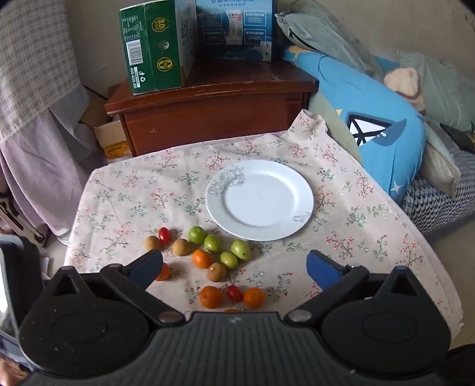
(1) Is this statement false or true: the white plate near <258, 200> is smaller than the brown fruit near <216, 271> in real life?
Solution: false
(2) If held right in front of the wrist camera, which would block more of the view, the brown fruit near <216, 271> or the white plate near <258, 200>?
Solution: the white plate
